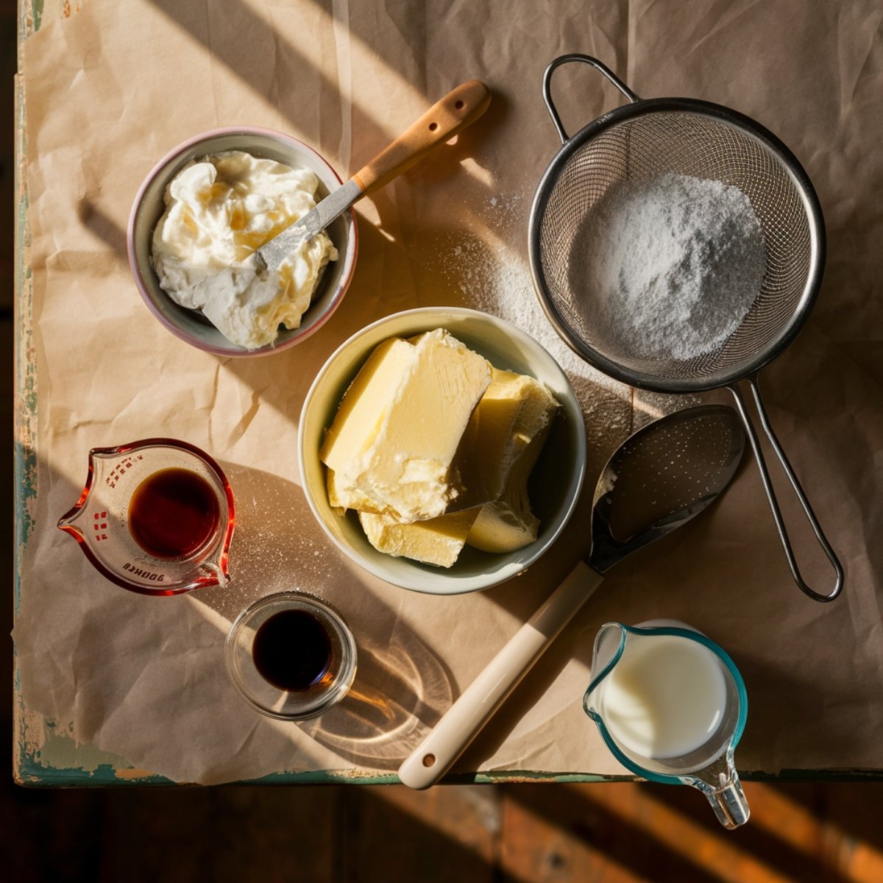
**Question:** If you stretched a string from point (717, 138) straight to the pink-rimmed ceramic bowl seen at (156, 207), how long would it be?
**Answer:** 294 millimeters

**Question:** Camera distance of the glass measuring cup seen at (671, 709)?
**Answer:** 677 millimeters

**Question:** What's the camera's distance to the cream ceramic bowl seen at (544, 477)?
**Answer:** 672 millimeters

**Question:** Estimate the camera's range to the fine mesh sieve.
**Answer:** 679 millimeters

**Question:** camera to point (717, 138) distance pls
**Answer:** 671 millimeters

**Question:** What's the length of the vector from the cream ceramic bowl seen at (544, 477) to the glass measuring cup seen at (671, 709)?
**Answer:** 139 millimeters

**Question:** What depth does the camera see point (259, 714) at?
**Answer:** 691 millimeters

